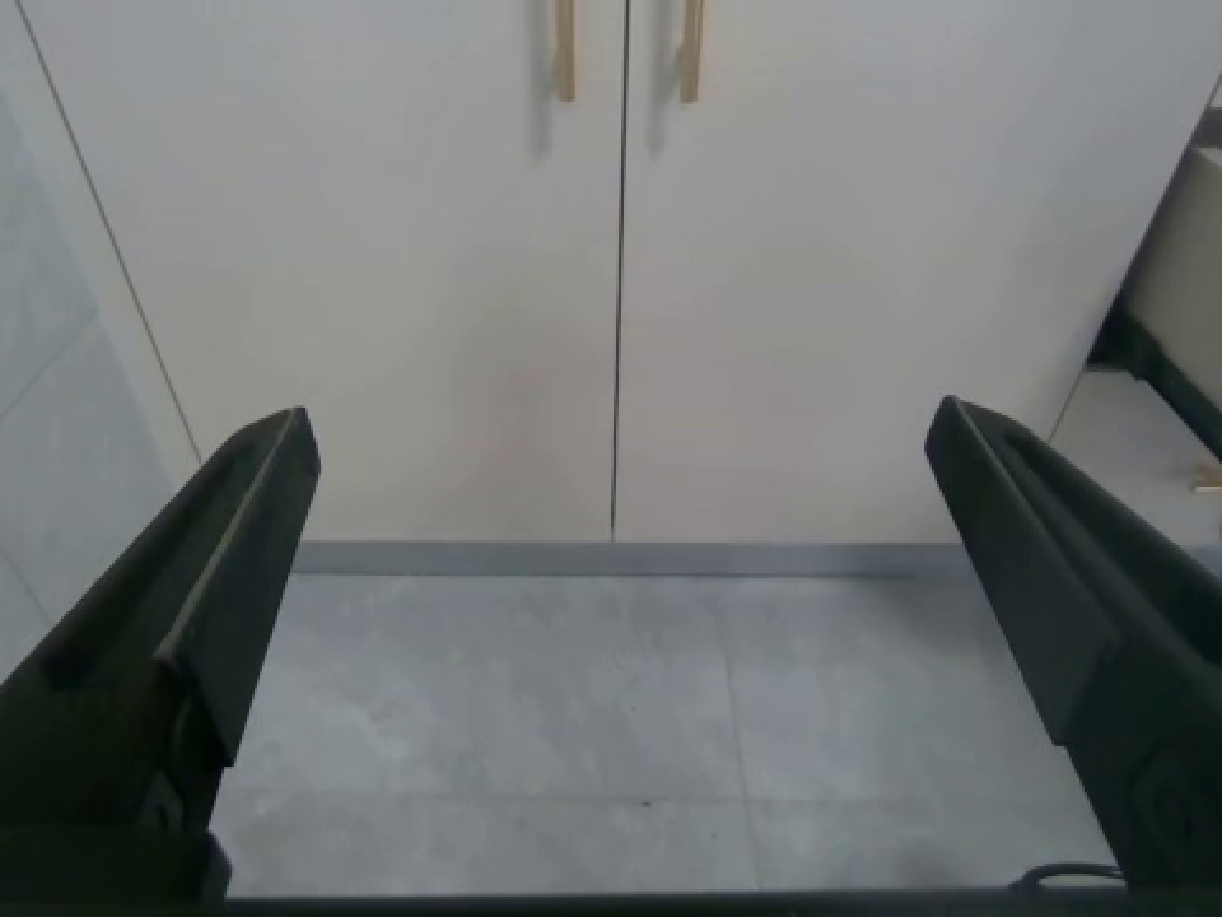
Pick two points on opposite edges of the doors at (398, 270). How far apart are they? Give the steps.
Actual span ~ 40.4 cm
Edge pixels: (128, 270), (617, 270)
Span in pixels = 617 - 128 = 489 px
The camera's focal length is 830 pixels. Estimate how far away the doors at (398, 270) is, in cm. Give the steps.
Depth = focal length * actual span / span in pixels = 830 * 40.4 / 489 = 68.6 cm
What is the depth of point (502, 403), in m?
0.773
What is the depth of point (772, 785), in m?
0.824
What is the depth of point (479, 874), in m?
0.769
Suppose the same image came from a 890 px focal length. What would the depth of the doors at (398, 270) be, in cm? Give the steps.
Depth = focal length * actual span / span in pixels = 890 * 40.4 / 489 = 73.5 cm
